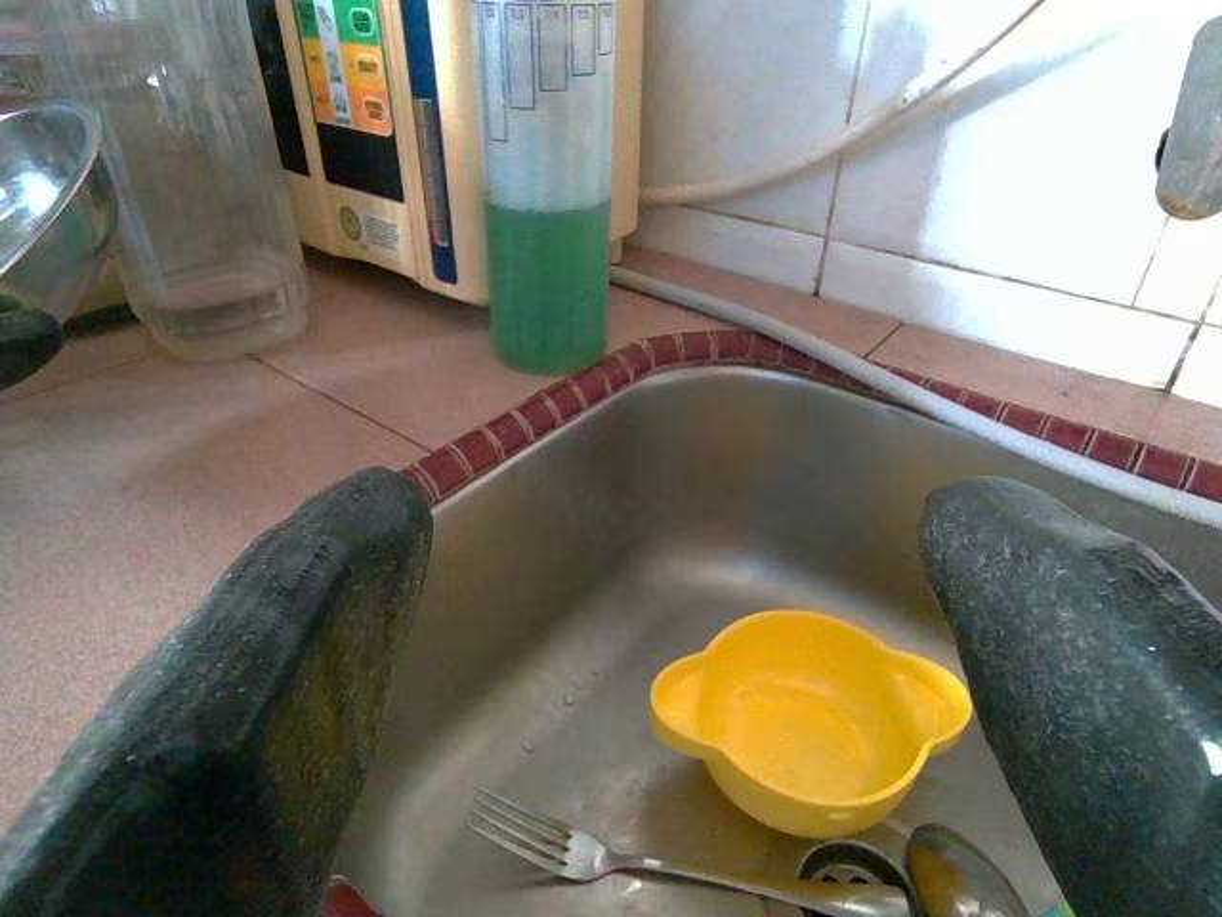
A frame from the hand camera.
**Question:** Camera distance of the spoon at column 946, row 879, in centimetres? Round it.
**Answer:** Estimated at 33 cm.

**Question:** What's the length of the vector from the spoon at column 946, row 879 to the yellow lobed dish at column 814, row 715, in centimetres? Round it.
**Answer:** Straight line: 9 cm.

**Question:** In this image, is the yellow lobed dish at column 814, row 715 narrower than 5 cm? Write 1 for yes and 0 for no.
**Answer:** 0

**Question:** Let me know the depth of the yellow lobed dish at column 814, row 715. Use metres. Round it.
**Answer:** The camera is 0.38 m from the yellow lobed dish at column 814, row 715.

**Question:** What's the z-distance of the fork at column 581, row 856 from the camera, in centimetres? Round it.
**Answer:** 34 cm or so.

